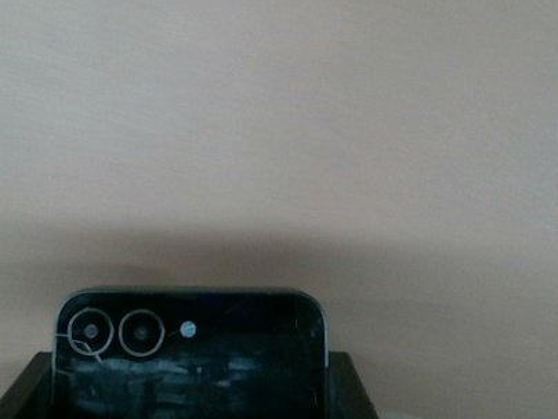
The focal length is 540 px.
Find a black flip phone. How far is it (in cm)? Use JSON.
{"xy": [188, 392], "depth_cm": 13.9}
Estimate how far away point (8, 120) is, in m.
0.196
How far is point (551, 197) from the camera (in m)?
0.214
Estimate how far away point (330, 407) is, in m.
0.137
